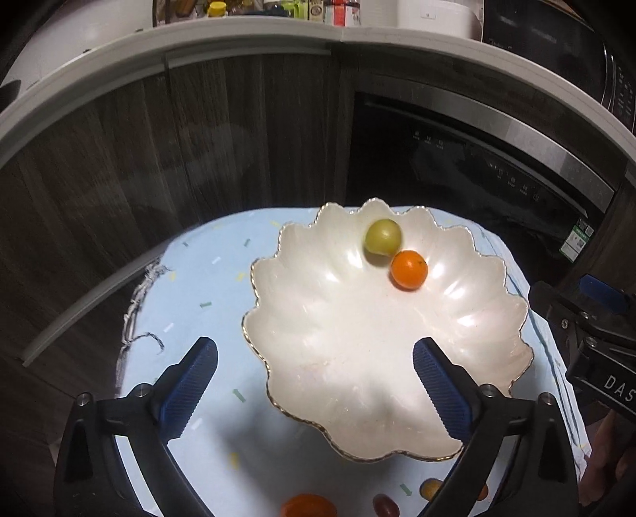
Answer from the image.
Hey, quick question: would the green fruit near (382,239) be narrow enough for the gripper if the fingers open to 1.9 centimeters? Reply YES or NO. NO
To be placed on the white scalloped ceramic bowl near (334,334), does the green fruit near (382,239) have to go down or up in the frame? Down
